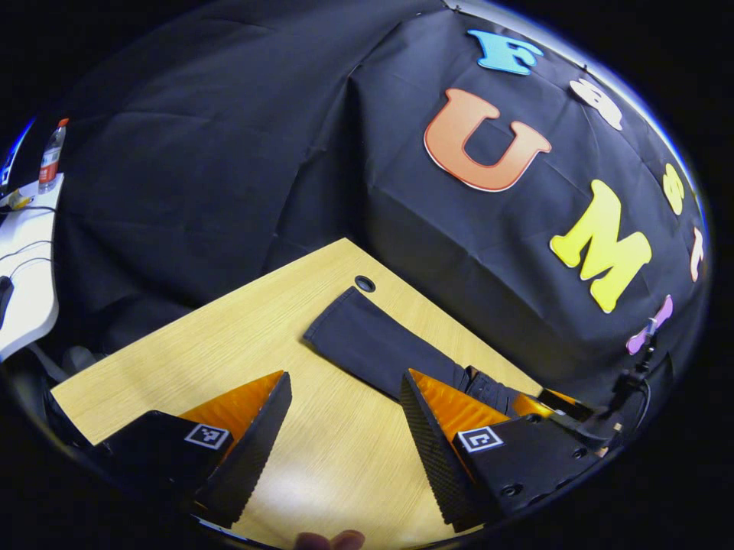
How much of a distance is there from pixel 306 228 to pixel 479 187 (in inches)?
21.16

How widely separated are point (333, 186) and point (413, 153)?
0.259m

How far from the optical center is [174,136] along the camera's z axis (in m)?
0.357

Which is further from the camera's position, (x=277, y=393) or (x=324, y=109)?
(x=324, y=109)

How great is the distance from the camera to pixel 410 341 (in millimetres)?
432

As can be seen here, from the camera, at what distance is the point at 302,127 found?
56.0cm

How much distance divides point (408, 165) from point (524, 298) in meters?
0.518

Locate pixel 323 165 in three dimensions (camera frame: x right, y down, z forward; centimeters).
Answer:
(-12.7, -37.5, 65.8)

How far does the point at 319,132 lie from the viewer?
597 mm

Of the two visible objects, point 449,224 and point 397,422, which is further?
point 449,224

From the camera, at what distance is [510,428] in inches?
2.59

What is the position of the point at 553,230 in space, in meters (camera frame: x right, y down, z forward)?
(0.494, -0.136, 0.499)

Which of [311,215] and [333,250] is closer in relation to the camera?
[333,250]

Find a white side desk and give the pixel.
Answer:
(22,260)

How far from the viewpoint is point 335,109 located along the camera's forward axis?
1.823ft

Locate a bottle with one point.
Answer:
(50, 156)

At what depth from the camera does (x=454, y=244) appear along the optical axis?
0.607m

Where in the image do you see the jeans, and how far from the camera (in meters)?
[362,336], 0.385 meters

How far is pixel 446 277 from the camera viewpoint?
2.119 feet

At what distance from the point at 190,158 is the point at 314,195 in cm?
39.8
